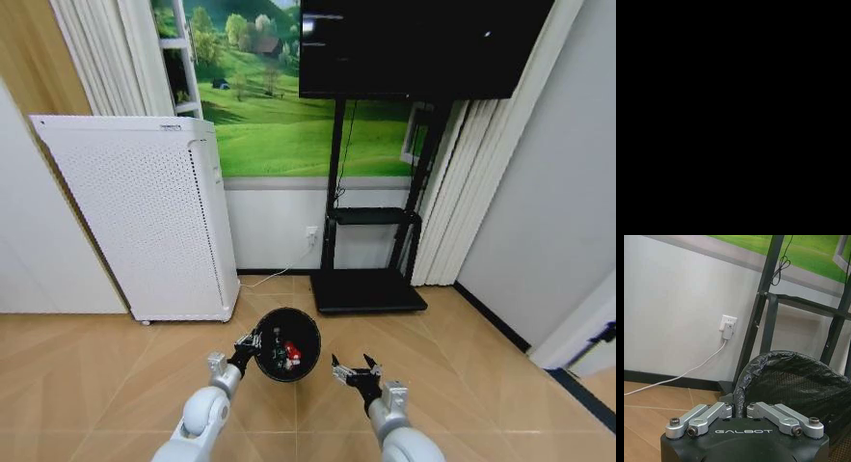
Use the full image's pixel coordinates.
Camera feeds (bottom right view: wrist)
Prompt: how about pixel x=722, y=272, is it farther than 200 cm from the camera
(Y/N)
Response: N

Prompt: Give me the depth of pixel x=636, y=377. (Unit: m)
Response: 1.016 m

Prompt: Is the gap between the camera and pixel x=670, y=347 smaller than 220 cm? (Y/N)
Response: Y

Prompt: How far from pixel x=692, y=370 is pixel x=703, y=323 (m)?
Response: 0.265 m

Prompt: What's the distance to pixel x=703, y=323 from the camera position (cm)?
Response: 106.4 cm

